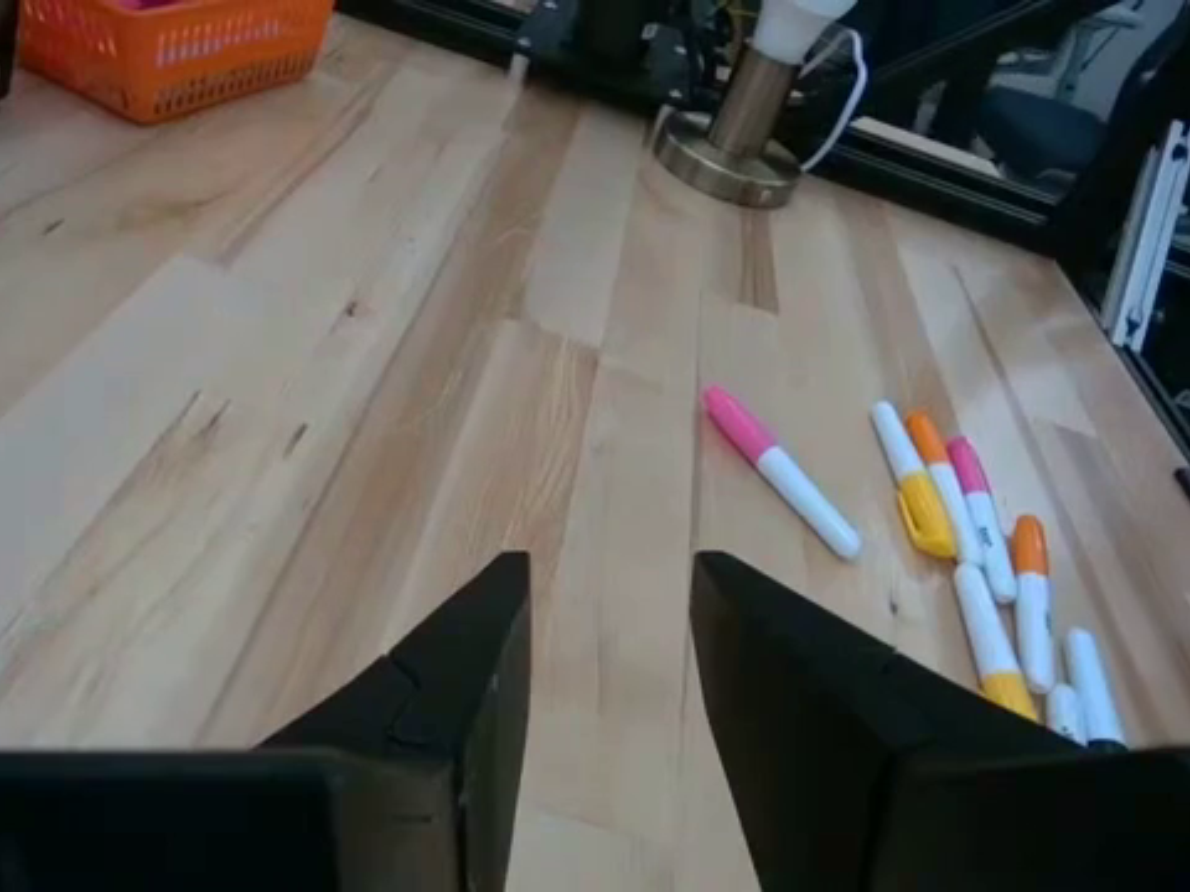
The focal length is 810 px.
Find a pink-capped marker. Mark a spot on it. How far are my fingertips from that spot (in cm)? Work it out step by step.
Where the fingertips would meet: at (620, 593), depth ~ 11.0 cm
Pink-capped marker: at (742, 429), depth ~ 31.9 cm
Forward = object depth - fingertip depth = 31.9 - 11.0 = 20.9 cm
Right of the fingertips ~ 6.8 cm
Down from the fingertips ~ -2.8 cm
Straight-line distance = sqrt(forward**2 + right**2 + down**2) = sqrt(20.9**2 + 6.8**2 + (-2.8)**2) = 22.2 cm
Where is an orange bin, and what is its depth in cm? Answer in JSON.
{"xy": [162, 60], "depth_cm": 36.2}
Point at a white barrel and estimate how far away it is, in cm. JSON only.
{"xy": [1032, 608], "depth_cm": 28.9}
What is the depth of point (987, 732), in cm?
6.1
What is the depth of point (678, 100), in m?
0.542
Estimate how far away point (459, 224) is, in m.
0.392
